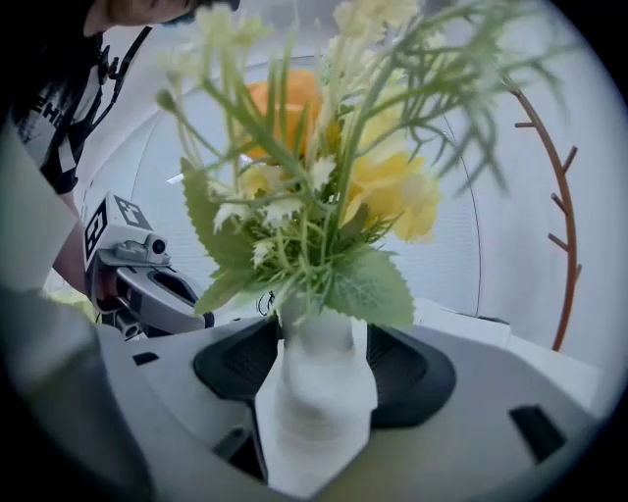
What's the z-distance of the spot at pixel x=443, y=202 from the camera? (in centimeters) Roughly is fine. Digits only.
58
